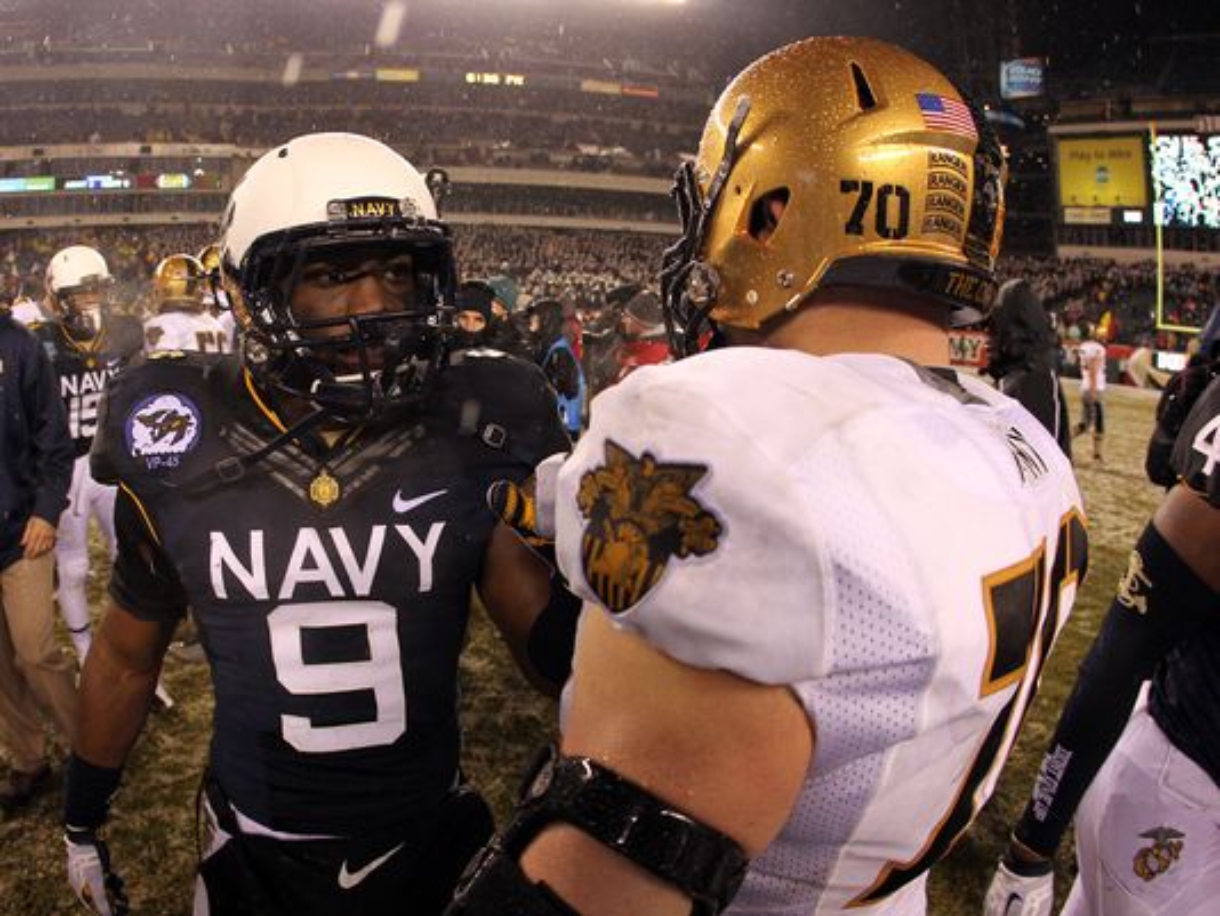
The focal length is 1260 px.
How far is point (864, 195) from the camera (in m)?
1.069
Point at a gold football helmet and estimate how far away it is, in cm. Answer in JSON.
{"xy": [832, 190], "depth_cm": 107.4}
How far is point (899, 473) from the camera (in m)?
0.875
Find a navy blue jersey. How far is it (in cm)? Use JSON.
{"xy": [320, 574], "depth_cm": 136.8}
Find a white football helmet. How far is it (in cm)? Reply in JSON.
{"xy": [334, 229], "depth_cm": 141.1}
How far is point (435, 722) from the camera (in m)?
1.439
